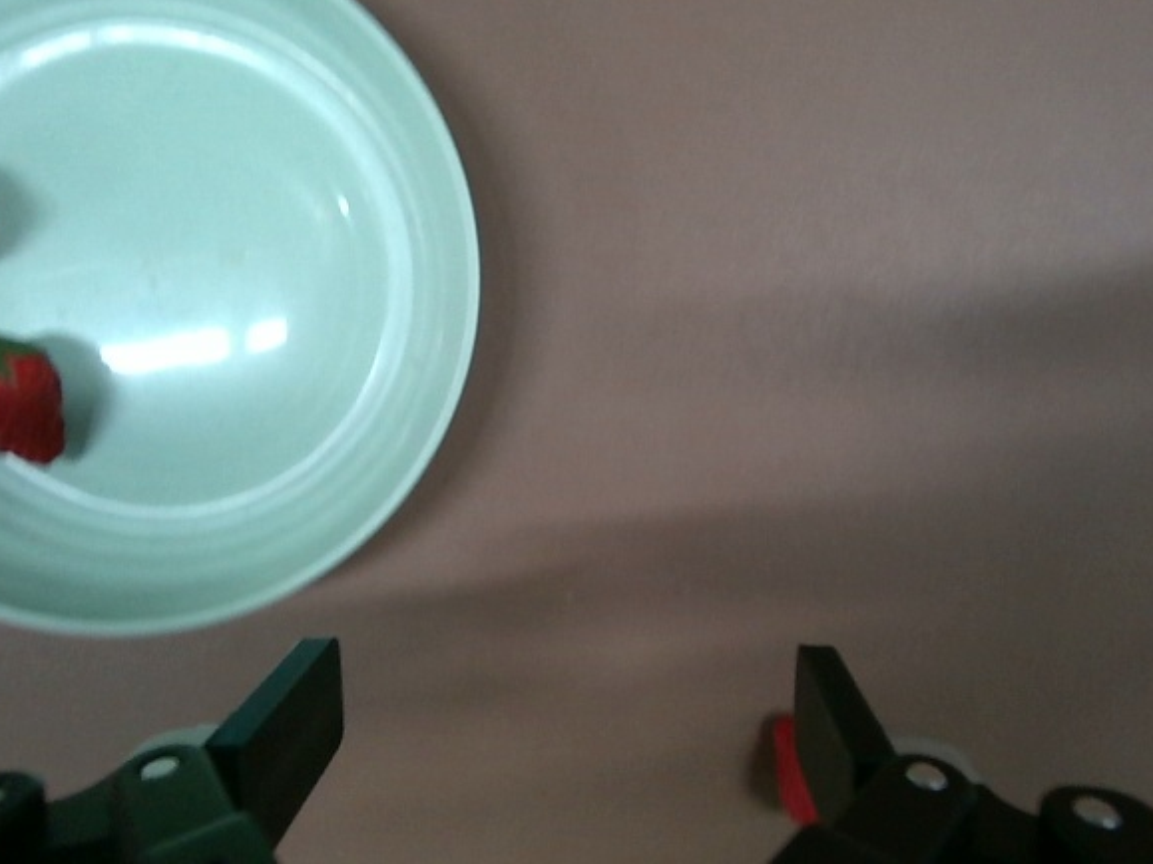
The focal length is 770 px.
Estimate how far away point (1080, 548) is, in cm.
26.6
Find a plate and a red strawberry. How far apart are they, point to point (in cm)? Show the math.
Plate: pixel (228, 235), depth ≈ 23.1 cm
Red strawberry: pixel (16, 377), depth ≈ 20.8 cm
Offset in the image plane ≈ 6.3 cm
Depth offset = 23.1 - 20.8 = 2.3 cm
Distance = sqrt(offset in the image plane^2 + depth offset^2) = sqrt(6.3^2 + 2.3^2) = 6.7 cm
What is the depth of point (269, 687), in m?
0.129
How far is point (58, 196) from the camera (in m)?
0.226
